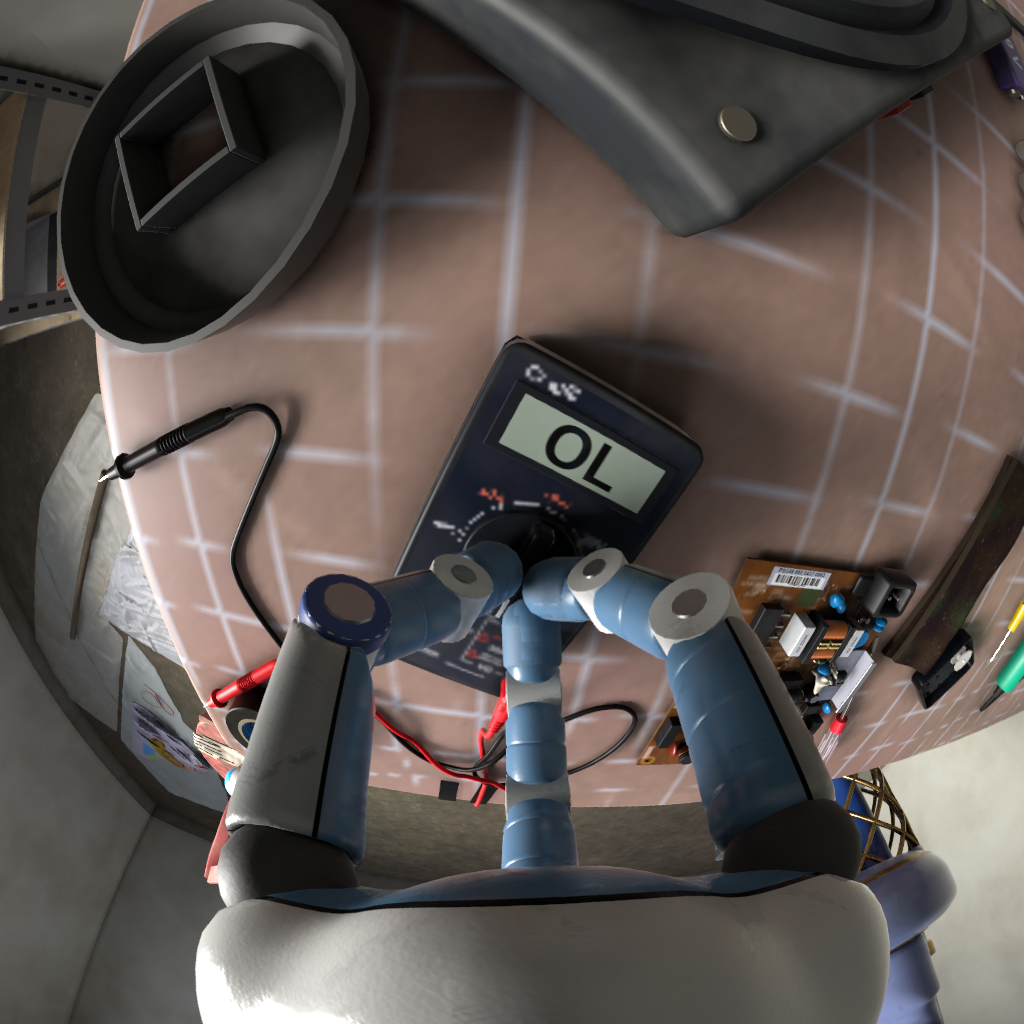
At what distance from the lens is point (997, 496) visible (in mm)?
147

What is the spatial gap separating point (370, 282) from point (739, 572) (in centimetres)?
18.3

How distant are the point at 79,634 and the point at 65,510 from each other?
0.71 metres

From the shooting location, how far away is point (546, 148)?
10.8 cm

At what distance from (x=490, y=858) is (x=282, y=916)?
261.3cm

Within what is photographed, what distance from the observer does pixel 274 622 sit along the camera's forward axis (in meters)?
0.19

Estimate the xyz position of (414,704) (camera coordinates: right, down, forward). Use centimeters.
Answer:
(-5.0, 10.0, 21.3)

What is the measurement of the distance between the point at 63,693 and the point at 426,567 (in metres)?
3.08

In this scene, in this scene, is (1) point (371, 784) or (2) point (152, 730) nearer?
(1) point (371, 784)

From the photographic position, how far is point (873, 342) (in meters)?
0.13

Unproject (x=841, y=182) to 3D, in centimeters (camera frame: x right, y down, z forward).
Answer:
(12.4, -12.4, 10.2)

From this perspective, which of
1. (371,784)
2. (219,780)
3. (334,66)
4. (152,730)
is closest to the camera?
(334,66)

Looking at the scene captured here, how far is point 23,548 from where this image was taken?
42.60 inches

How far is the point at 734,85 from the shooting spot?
0.06m

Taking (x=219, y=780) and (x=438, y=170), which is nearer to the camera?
(x=438, y=170)

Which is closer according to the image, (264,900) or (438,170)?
(264,900)

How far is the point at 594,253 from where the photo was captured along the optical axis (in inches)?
4.87

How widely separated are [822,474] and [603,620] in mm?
127

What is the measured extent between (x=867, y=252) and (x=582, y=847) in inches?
98.81

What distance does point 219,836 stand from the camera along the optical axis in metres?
0.92

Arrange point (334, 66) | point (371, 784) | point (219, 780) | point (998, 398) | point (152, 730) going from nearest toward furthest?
point (334, 66) → point (998, 398) → point (371, 784) → point (152, 730) → point (219, 780)

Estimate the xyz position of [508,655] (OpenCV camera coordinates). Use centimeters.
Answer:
(-0.1, 4.3, 12.8)

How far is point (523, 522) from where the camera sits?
0.440 feet
